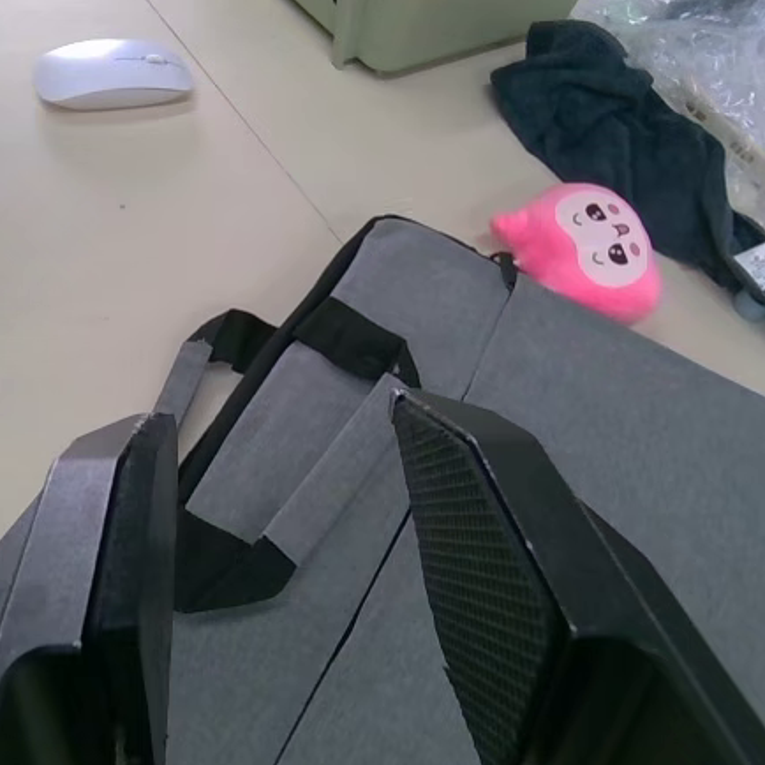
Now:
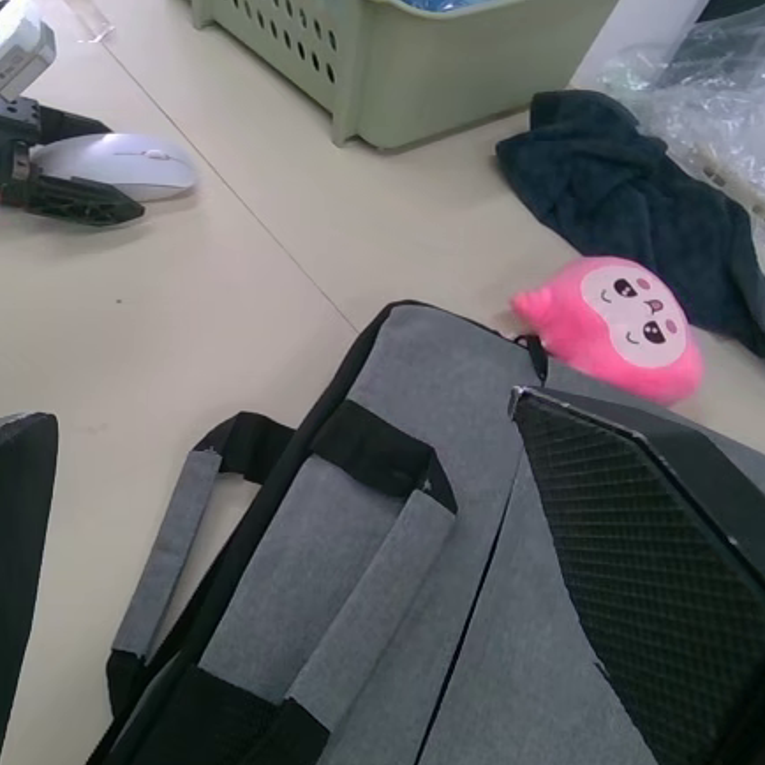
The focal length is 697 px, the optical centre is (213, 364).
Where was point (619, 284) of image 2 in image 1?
[591, 208]
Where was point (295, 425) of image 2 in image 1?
[279, 323]
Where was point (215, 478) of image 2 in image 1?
[206, 366]
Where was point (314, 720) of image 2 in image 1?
[283, 555]
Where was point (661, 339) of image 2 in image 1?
[624, 261]
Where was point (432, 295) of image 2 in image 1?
[416, 210]
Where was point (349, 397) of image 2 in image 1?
[332, 294]
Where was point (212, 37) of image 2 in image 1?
out of view
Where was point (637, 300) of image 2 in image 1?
[605, 224]
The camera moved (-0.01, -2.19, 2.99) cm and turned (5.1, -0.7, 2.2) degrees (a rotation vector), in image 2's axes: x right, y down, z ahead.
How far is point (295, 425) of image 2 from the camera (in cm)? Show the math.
Same point in image 1: (279, 323)
Lens distortion: small
Corrected for the turn = (279, 323) rotated by (-5.1, 0.7, -2.2) degrees = (287, 382)
Disparity in y = 382 - 425 = -43 px
Pixels from centre = 382 - 364 = 18 px
Depth = (focal length · move down - pixels from centre · move ahead) / disparity = (697 · (-2.19) - 18 · 2.99) / (-43) = (-1526.43 - 53.82) / (-43) = -1580.25 / (-43) = 36.8 cm
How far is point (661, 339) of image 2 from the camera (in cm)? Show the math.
Same point in image 1: (624, 261)
Lens distortion: too large to triangulate
Estimated depth ≈ 37.3 cm
